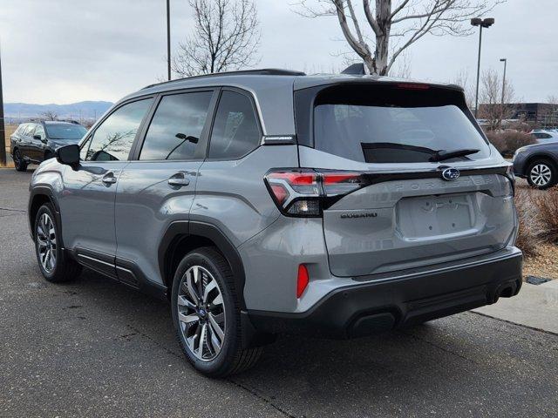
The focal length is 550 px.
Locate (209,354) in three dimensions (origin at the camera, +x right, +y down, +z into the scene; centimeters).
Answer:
(-43, 90, 340)

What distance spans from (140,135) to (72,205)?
115 centimetres

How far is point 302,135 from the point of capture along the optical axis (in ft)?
9.54

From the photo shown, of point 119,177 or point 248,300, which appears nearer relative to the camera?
point 248,300

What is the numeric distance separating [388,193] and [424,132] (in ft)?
1.89

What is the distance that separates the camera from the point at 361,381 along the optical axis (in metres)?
3.38

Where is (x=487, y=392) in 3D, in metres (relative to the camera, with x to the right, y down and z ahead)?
(1.24, 1.09, 3.28)

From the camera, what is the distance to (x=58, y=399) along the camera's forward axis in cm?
310

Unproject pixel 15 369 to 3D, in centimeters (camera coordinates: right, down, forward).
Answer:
(-166, 101, 347)

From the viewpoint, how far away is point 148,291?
3.93m

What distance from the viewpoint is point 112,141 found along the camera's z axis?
15.0ft

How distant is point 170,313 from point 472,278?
8.36 feet

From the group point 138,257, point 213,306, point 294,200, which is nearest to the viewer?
point 294,200

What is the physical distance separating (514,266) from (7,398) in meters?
3.09

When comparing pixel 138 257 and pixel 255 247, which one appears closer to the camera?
pixel 255 247

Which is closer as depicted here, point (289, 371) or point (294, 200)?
point (294, 200)

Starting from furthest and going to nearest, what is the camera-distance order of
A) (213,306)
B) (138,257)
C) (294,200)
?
(138,257)
(213,306)
(294,200)

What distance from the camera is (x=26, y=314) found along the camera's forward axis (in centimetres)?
449

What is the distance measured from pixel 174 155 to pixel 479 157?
1971mm

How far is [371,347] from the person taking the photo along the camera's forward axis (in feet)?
12.9

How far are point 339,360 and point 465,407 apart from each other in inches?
35.0

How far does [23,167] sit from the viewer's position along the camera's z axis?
63.2ft

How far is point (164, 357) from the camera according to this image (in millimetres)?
3705
